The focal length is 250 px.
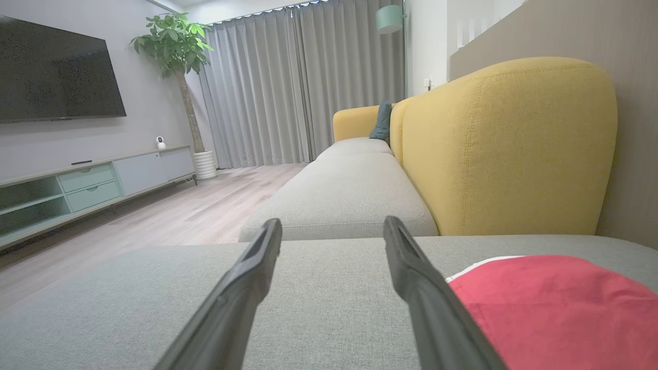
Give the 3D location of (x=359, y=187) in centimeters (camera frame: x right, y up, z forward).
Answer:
(9.8, 6.1, 85.1)

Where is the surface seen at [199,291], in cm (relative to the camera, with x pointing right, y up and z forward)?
(-19.2, -12.6, 37.1)

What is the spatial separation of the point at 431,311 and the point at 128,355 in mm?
354

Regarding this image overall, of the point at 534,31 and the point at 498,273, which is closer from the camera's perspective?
the point at 498,273

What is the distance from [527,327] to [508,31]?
1112mm

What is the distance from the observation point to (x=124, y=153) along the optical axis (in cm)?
253.6

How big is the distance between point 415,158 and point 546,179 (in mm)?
578

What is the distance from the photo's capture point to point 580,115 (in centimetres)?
45.2

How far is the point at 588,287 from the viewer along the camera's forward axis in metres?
0.20

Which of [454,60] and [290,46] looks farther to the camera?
[290,46]

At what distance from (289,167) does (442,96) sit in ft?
10.18

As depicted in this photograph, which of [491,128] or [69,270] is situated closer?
[491,128]

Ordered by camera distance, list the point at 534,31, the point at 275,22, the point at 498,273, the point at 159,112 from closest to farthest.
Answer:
the point at 498,273
the point at 534,31
the point at 159,112
the point at 275,22

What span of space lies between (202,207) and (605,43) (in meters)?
2.43

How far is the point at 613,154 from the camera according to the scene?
467 mm

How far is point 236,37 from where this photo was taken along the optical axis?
355.6cm

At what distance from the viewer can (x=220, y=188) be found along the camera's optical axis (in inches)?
113.20

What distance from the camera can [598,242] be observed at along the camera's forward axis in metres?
0.41

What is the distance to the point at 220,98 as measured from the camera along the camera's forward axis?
3.87 metres

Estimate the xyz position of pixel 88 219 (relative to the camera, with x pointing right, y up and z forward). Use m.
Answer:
(-2.180, -0.122, 2.213)

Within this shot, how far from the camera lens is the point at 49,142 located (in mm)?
1891

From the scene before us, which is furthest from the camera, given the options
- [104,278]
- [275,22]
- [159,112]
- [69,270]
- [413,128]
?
[275,22]

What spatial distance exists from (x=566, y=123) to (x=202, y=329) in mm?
648
